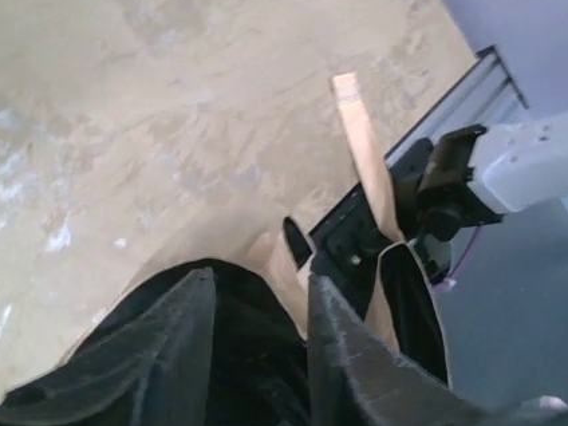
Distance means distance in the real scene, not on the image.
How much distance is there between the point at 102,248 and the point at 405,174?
0.337 meters

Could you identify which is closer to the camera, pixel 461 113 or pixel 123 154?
pixel 123 154

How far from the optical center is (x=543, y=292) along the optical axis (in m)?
0.737

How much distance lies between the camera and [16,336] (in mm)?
423

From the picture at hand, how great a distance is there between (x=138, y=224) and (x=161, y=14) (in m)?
0.195

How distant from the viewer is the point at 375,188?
595 mm

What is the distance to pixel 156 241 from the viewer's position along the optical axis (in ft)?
1.601

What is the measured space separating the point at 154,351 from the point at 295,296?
34.1cm

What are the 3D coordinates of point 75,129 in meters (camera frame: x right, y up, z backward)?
(-0.169, 0.068, -0.465)

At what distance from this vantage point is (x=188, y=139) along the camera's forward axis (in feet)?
1.695

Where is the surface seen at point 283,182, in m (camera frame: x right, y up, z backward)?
(-0.001, 0.030, -0.563)

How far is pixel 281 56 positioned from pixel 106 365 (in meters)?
0.530

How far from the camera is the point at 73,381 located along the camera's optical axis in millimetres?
80

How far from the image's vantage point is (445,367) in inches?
18.95

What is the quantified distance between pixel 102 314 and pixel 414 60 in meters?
0.461

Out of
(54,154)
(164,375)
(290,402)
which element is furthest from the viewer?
(54,154)

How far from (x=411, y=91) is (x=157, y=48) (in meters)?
0.312

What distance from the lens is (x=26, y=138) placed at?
1.459ft

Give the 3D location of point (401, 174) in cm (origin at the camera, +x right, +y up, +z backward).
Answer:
(13.0, 4.3, -63.5)

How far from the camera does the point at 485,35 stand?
29.76 inches

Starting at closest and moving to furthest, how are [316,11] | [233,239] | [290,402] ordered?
[290,402], [233,239], [316,11]

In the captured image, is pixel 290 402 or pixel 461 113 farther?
pixel 461 113

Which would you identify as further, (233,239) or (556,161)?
(233,239)
